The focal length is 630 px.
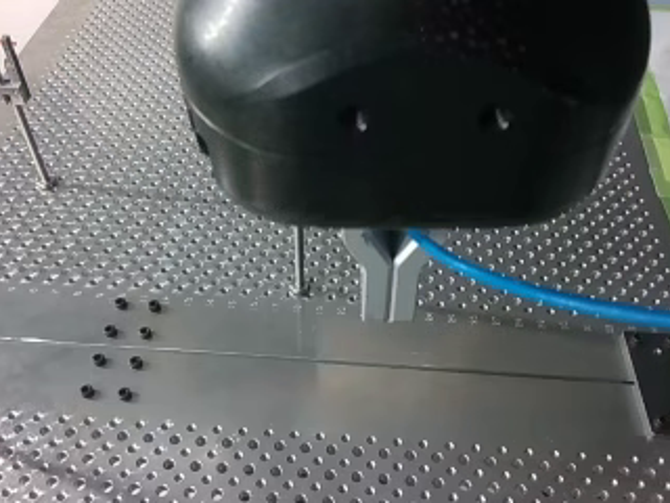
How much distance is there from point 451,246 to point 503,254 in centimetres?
5.2

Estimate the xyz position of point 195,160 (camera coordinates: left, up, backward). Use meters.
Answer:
(0.155, 0.101, -0.714)

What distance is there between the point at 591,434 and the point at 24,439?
0.440 m

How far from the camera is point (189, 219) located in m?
0.652

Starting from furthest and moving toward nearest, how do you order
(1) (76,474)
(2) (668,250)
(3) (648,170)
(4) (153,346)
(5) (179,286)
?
(3) (648,170) > (2) (668,250) > (5) (179,286) > (4) (153,346) > (1) (76,474)

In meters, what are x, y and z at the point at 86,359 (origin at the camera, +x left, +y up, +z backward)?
(0.209, -0.091, -0.537)

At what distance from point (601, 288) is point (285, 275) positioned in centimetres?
30.0

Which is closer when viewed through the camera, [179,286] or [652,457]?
[652,457]

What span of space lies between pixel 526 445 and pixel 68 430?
356 millimetres

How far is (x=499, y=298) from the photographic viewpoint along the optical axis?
589 mm

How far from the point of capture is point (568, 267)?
2.030ft

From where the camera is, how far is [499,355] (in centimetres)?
54.8

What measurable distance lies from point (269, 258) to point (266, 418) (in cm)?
17.1

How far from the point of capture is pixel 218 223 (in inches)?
25.54

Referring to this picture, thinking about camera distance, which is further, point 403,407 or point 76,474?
point 403,407

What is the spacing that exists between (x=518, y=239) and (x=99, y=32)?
2.102 ft

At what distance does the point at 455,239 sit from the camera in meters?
0.641

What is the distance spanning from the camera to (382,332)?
563 mm

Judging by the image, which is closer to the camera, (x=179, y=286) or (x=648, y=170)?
(x=179, y=286)

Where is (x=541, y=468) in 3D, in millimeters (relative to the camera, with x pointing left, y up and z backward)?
(-157, -165, -479)

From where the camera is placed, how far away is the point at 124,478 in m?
0.466

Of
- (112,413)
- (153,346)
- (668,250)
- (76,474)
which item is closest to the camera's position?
(76,474)

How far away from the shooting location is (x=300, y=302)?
1.920 ft
